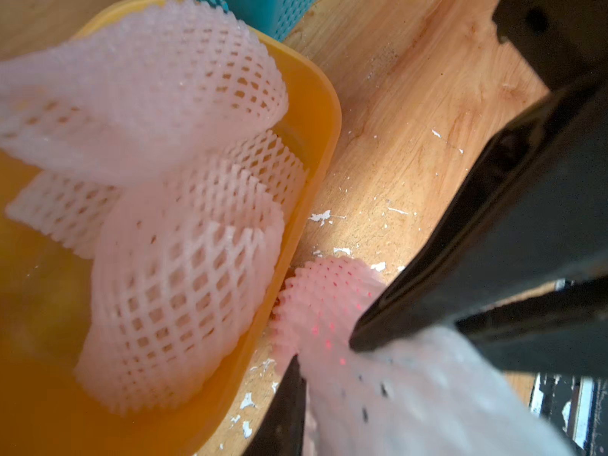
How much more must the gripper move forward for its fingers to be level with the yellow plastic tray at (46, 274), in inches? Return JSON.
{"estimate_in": 2}
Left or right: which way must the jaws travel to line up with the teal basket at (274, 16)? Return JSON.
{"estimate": "left"}
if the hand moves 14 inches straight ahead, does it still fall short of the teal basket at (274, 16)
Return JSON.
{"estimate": false}
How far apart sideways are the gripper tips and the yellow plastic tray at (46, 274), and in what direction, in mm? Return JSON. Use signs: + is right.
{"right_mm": -166}
